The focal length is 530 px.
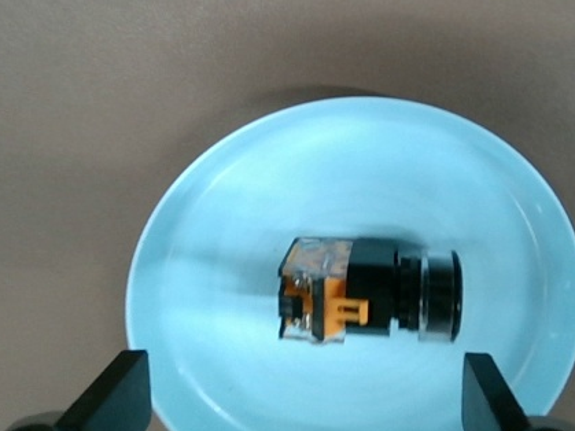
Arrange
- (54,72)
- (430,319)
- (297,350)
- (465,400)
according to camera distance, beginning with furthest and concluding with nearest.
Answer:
(297,350)
(54,72)
(430,319)
(465,400)

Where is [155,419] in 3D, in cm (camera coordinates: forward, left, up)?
(26.1, 6.1, -9.5)

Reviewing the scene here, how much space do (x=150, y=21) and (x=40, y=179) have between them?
0.080m

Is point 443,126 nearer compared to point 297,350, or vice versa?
point 443,126

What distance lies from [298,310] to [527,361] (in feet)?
0.368

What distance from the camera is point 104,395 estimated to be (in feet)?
0.430

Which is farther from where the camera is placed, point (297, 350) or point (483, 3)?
point (297, 350)

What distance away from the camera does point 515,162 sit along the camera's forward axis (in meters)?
0.195

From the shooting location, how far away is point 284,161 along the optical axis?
0.701 ft

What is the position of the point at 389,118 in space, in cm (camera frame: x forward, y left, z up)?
(20.0, -3.9, 3.7)

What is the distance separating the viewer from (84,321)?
0.247 m

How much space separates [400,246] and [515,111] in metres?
0.073

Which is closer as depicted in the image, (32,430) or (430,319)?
(32,430)

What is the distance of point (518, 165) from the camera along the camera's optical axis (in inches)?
7.69

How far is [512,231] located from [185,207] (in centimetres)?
13.4

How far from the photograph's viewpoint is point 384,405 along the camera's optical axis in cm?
24.9

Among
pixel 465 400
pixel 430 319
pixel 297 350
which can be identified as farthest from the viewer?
pixel 297 350

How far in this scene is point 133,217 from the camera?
0.230m

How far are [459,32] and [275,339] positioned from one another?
0.495 feet

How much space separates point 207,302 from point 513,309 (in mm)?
133

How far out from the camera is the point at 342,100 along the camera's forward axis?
0.626 feet

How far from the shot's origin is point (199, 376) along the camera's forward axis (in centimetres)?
24.3

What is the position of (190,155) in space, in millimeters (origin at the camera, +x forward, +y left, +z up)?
(220, 39, 25)
